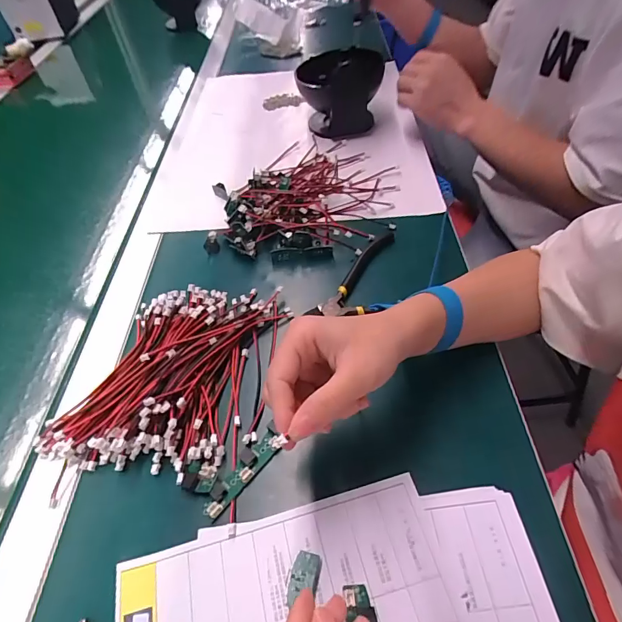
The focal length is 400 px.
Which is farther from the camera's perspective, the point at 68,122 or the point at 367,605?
the point at 68,122

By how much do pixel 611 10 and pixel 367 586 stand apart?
554mm

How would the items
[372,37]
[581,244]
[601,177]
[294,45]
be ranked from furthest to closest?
[294,45]
[372,37]
[601,177]
[581,244]

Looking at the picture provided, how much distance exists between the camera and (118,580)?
266mm

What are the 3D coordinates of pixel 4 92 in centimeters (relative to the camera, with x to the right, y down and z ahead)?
(-64.3, -45.8, 84.8)

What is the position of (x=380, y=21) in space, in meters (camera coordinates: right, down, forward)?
(0.140, -0.578, 0.809)

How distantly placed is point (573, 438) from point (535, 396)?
22.7 centimetres

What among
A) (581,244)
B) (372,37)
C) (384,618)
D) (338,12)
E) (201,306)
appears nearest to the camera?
(384,618)

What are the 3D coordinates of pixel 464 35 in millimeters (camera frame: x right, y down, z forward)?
(289, -517, 761)

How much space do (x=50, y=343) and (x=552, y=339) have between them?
466mm

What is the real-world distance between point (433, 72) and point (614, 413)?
452 mm

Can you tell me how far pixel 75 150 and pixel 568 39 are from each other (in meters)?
1.147

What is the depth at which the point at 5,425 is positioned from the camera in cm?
35.4

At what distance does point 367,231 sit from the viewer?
460 millimetres

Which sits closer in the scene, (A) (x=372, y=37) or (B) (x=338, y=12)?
(A) (x=372, y=37)

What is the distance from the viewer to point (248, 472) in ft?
0.983

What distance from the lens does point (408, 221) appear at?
475 mm

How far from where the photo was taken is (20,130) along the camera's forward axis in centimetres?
99.5

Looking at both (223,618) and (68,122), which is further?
(68,122)

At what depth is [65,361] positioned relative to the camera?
38.3 centimetres

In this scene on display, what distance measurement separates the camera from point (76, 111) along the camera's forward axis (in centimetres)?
111.4

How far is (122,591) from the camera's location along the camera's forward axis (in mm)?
262

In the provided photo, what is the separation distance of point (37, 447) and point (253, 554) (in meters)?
0.193
